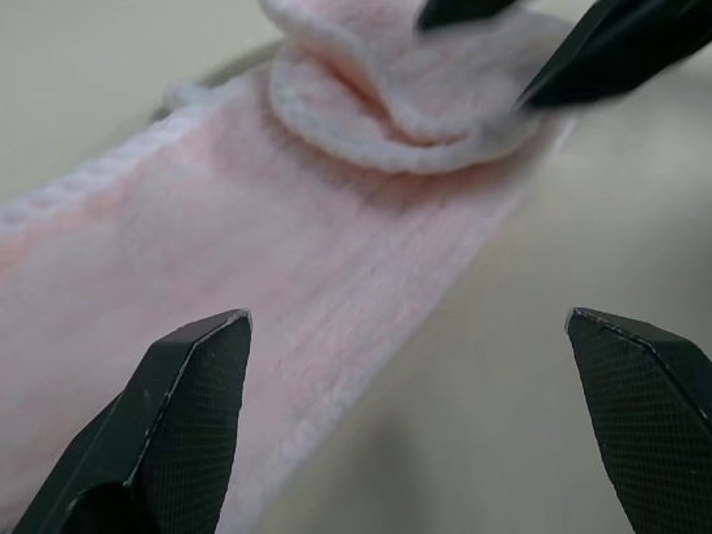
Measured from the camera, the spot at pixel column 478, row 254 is 17 centimetres away.
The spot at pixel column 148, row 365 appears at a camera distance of 7 centimetres.
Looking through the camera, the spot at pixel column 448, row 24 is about 18 centimetres away.
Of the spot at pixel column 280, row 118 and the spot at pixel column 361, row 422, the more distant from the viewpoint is the spot at pixel column 280, row 118.
